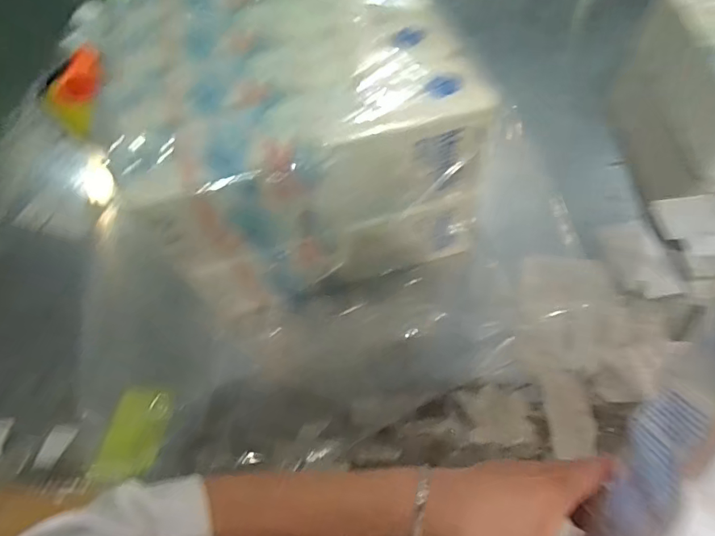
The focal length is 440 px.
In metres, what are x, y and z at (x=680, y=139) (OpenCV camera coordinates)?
(0.552, -0.218, 0.724)

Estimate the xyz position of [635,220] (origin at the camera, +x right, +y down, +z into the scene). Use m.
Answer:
(0.441, -0.075, 0.678)

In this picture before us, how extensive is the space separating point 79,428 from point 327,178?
1.435ft

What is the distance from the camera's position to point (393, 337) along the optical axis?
23.85 inches

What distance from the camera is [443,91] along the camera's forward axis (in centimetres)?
45.6

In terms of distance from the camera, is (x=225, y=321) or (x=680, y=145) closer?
(x=225, y=321)

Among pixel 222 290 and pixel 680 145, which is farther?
pixel 680 145

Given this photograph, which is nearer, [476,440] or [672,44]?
[476,440]

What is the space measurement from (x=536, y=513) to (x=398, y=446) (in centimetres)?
29.0

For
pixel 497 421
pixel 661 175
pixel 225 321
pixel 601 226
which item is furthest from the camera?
pixel 661 175

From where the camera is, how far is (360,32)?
517mm

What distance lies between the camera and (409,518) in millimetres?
262

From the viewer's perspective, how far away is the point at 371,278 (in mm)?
630

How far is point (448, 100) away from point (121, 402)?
0.530 meters

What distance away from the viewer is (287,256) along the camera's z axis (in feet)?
1.860

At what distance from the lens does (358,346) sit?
1.976 ft

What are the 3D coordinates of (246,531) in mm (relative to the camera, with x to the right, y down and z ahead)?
(-64, 155, 266)

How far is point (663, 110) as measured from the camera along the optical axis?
0.744 metres

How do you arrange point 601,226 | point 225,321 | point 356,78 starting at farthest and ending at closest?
point 601,226, point 225,321, point 356,78

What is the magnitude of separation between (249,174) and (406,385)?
325 mm

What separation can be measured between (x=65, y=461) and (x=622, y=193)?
87.6 cm

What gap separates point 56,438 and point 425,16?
681mm

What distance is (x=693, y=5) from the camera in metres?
0.710
